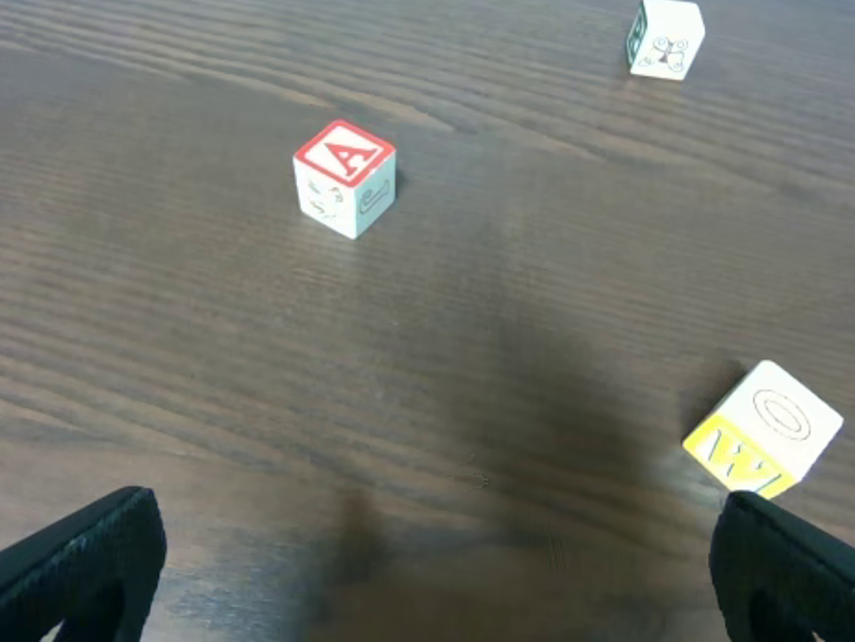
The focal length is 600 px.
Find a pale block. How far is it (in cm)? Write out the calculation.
Location: (664, 38)
Edges: (630, 34), (701, 44)
Apparent size = √((701 − 630)² + (44 − 34)²) = 72 px
True size ≈ 3.7 cm
Distance = focal length × true size ÷ apparent size = 600 × 3.7 ÷ 72 = 30.8 cm
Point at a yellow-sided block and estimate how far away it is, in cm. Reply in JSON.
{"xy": [735, 459], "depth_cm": 19.2}
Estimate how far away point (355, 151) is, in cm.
23.5
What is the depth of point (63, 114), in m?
0.278
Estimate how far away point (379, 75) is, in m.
0.313
